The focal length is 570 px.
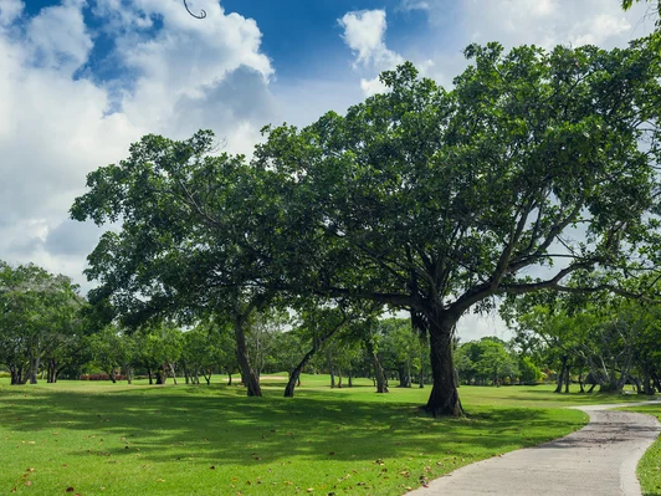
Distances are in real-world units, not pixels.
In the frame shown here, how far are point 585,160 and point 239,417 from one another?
14839 millimetres

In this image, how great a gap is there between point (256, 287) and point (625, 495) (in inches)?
752

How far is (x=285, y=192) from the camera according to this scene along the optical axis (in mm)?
21059

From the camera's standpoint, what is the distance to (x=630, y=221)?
20.8 meters

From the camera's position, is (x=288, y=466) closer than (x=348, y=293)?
Yes

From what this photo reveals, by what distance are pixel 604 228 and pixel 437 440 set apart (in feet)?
35.5

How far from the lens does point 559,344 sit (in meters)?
60.8

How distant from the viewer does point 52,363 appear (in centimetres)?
6701

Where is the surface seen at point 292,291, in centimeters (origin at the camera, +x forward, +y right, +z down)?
(2268, -151, 173)

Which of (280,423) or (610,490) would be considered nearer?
(610,490)

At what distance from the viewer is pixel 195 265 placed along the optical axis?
2385cm

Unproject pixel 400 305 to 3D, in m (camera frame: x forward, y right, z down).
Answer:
(25.94, 3.21, 2.61)

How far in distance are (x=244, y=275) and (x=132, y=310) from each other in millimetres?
8063

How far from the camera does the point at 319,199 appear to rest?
19805 mm

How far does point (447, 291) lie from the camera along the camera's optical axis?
28444 millimetres

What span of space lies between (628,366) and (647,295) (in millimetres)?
35111

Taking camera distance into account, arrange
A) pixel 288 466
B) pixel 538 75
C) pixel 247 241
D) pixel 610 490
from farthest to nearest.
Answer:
pixel 247 241
pixel 538 75
pixel 288 466
pixel 610 490

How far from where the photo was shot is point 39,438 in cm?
1351

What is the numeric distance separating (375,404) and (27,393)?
18.2 m

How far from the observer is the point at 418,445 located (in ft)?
48.3

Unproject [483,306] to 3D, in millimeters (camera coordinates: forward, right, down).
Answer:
(26487, 7176, 2728)

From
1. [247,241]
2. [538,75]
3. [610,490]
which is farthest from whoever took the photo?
[247,241]

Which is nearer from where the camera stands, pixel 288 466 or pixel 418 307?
pixel 288 466
